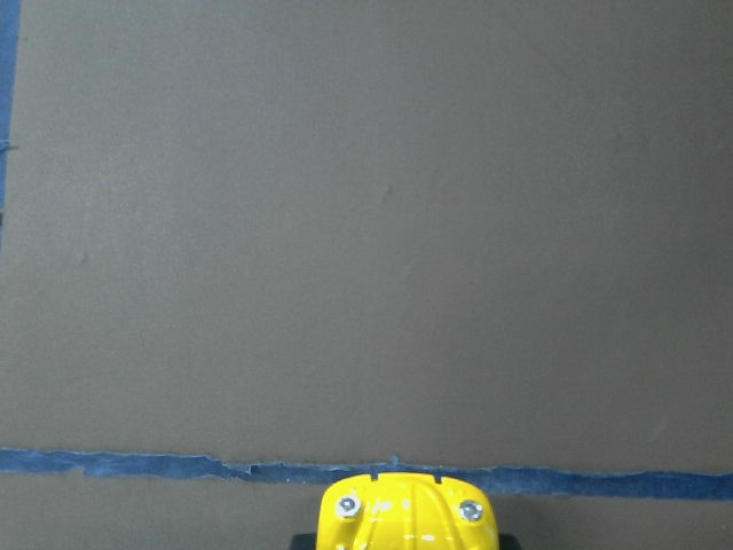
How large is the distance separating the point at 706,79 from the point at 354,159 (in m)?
0.14

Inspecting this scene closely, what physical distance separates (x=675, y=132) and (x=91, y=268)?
0.24 metres

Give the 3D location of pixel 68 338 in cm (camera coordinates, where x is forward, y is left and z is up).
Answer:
(21.8, 12.3, -2.5)

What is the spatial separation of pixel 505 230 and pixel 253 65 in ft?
0.41

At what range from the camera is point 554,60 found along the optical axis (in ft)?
0.71

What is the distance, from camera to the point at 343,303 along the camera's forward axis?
21.2 centimetres

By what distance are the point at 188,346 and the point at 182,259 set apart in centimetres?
3.6

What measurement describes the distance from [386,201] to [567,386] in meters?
0.10

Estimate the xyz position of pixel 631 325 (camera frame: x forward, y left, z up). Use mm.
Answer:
(202, -100, -18)

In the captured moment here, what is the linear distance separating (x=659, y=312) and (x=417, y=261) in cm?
9.3

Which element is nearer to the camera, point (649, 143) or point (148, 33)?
point (649, 143)

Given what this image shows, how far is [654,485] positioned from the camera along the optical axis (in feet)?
0.64

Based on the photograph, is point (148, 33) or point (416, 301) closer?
point (416, 301)

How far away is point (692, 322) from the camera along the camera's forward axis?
0.20 metres

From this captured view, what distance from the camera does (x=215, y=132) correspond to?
0.22 m

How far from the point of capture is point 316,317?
212mm

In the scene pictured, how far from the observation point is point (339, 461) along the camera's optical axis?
20.4 cm

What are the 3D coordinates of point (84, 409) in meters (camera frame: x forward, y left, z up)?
(0.214, 0.114, -0.053)

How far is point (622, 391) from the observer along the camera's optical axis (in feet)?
0.66

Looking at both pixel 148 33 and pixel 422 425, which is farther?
pixel 148 33

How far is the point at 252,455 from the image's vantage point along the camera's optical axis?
20.7 cm
